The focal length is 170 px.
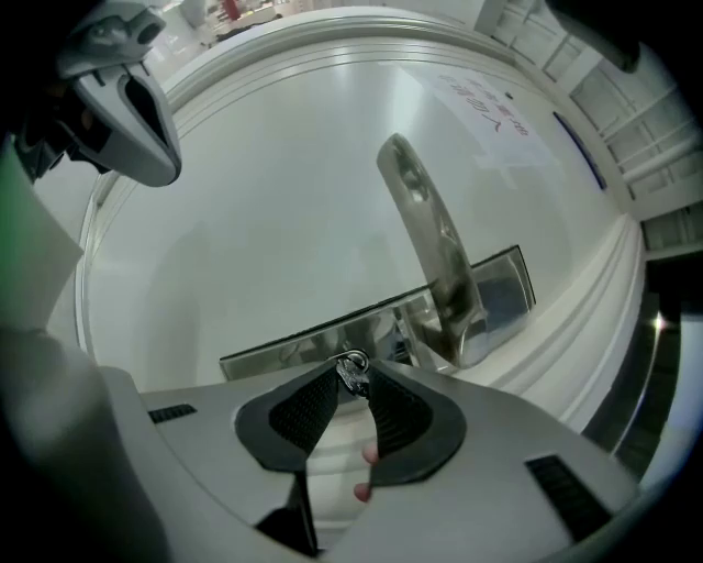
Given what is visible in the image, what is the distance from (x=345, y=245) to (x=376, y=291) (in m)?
0.049

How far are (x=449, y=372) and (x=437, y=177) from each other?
0.191m

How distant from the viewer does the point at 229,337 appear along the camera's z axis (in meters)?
0.140

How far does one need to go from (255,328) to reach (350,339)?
92mm

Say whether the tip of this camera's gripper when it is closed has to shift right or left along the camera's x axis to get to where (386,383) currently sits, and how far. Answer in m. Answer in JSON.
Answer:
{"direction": "right", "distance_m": 0.026}

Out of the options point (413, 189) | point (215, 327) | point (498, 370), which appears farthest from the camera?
point (215, 327)

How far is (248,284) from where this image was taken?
0.144 m

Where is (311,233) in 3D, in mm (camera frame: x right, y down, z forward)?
(-40, -44, 147)

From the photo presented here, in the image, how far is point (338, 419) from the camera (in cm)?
12.0

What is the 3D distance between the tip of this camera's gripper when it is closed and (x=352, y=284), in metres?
0.061

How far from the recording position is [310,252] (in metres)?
0.145

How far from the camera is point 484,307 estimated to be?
0.129 metres

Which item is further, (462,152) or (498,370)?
(462,152)

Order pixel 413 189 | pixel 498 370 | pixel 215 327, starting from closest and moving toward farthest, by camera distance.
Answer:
pixel 413 189 < pixel 498 370 < pixel 215 327

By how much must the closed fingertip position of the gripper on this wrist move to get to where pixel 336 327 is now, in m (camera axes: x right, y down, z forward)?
(-0.008, -0.016, 0.025)

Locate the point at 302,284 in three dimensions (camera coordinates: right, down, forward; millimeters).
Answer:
(-46, 3, 143)

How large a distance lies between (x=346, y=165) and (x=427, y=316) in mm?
165

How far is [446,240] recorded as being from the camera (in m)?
0.072

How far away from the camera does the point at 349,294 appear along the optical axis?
141 millimetres

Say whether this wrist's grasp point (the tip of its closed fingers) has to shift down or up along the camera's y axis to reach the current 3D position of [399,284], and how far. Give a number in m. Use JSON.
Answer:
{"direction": "up", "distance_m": 0.050}

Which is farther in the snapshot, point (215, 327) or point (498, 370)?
point (215, 327)

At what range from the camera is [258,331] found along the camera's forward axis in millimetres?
140

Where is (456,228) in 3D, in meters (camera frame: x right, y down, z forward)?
(0.099, -0.051, 0.143)

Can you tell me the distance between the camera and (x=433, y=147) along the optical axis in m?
0.151

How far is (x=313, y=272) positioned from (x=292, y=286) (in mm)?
23

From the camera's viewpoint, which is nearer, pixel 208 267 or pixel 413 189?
pixel 413 189

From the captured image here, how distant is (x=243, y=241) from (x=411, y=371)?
185 mm
